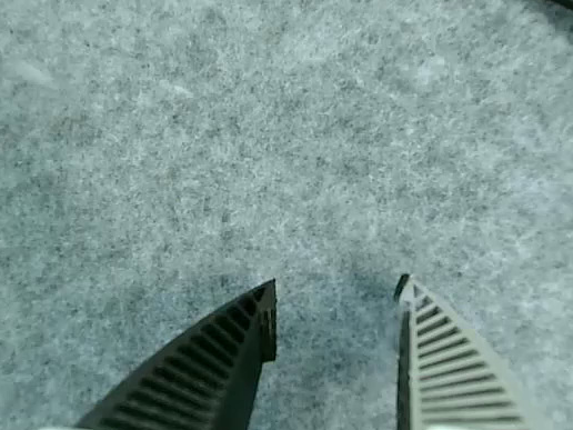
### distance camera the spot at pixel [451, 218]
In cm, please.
About 12.5 centimetres.

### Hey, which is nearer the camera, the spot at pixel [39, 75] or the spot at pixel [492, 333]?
Pretty sure it's the spot at pixel [492, 333].

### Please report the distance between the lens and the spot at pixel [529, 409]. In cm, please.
Around 8.2 centimetres.

